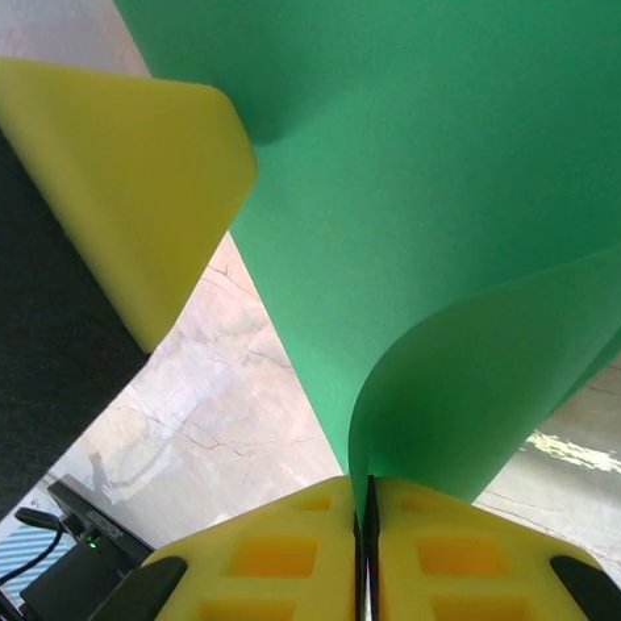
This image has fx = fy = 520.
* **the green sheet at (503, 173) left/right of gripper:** right
